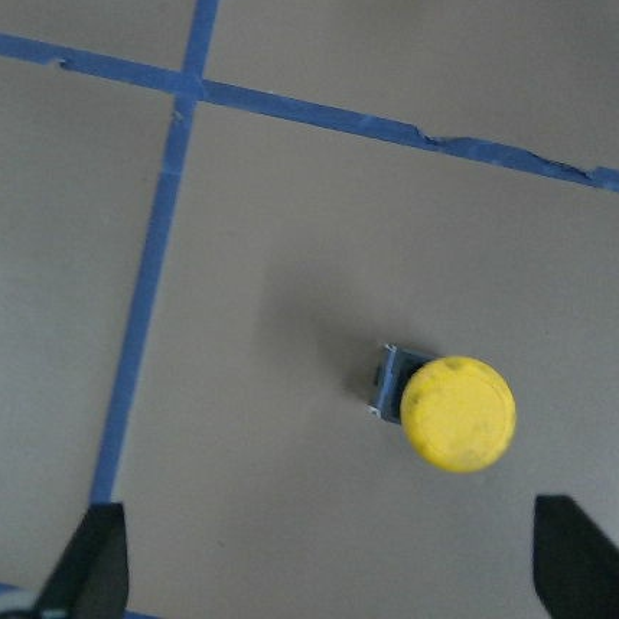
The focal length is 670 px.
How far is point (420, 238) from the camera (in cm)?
30.1
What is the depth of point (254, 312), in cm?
30.0
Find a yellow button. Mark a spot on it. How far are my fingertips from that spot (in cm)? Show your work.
Where the fingertips would meet: at (325, 516), depth: about 16.0 cm
Yellow button: at (456, 401), depth: about 21.6 cm
Forward = object depth - fingertip depth = 21.6 - 16.0 = 5.6 cm
Right of the fingertips: about 4.7 cm
Down from the fingertips: about -1.7 cm
Total distance = sqrt(forward^2 + right^2 + down^2) = sqrt(5.6^2 + 4.7^2 + (-1.7)^2) = 7.5 cm
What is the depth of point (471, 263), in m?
0.301
